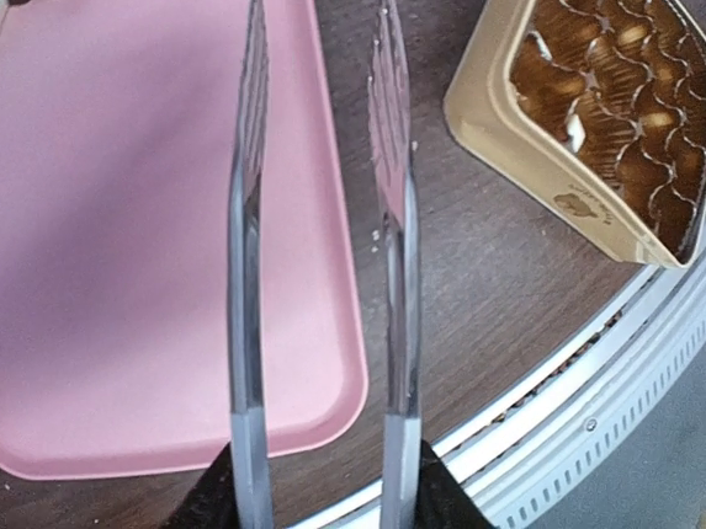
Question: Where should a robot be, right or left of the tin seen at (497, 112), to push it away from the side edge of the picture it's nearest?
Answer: Right

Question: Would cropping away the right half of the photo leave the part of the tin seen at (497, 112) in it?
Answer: No

